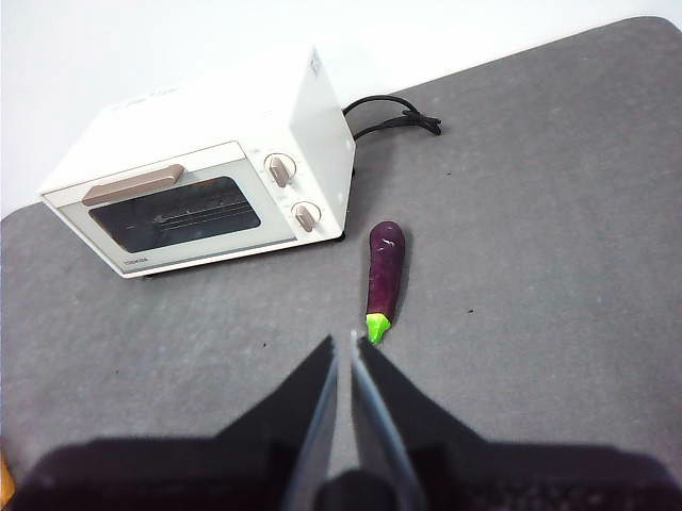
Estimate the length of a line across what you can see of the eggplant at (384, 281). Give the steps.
True size ≈ 3.9 cm
Edges: (368, 281), (401, 283)
Size in pixels = sqrt((401 - 368)^2 + (283 - 281)^2) = 33 px
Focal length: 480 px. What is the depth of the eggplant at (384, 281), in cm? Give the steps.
Distance from the camera = focal length * true size / size in pixels = 480 * 3.9 / 33 = 56.7 cm
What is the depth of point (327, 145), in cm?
62.3
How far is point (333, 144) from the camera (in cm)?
64.4
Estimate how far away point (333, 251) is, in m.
0.65
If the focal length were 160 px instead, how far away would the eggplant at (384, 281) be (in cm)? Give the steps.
Distance from the camera = focal length * true size / size in pixels = 160 * 3.9 / 33 = 18.9 cm
